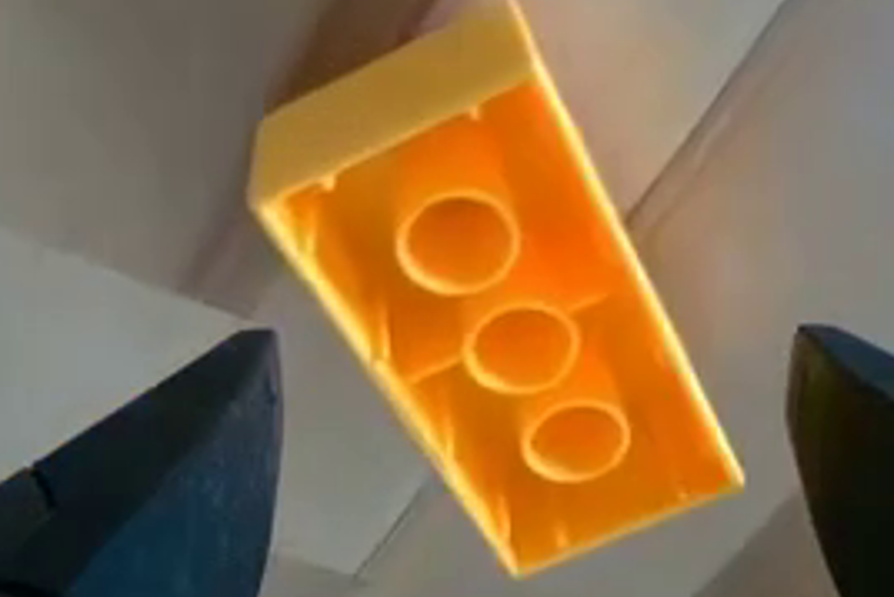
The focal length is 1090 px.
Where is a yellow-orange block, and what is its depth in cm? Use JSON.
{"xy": [508, 288], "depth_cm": 11.8}
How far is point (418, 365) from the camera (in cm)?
11.8
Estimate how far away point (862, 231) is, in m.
0.141
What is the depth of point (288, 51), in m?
0.124
